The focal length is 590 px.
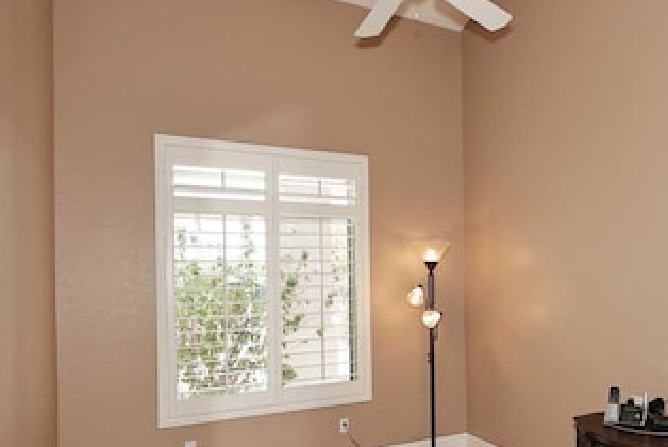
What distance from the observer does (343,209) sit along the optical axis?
4756 mm

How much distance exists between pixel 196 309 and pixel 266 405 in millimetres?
861

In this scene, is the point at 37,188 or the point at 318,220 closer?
the point at 37,188

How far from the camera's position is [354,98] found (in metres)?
4.89

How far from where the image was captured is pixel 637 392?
3.17 meters

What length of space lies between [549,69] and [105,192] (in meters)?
3.12

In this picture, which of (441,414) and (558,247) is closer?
(558,247)

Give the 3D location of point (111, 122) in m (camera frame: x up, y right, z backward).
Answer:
(0.63, -1.38, -4.26)

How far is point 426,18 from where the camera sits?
5125 mm

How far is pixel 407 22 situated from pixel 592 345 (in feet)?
10.2

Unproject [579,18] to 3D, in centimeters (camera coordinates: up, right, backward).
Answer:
(137, 166, -382)

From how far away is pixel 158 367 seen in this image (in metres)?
4.20

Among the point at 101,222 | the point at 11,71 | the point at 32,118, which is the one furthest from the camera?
the point at 101,222

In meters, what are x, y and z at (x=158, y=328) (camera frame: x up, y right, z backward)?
(-0.73, -1.13, -4.22)

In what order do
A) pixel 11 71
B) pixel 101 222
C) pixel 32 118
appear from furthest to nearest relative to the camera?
pixel 101 222 > pixel 32 118 > pixel 11 71

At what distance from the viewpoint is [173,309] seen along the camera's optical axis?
14.0ft

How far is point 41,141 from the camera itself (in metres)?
3.65

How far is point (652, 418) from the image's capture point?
2649mm

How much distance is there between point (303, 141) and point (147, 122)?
1063 millimetres

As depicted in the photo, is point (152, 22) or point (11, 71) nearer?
point (11, 71)

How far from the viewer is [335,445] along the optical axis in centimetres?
456

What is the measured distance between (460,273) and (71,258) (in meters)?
2.91

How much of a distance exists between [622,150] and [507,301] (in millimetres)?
1567
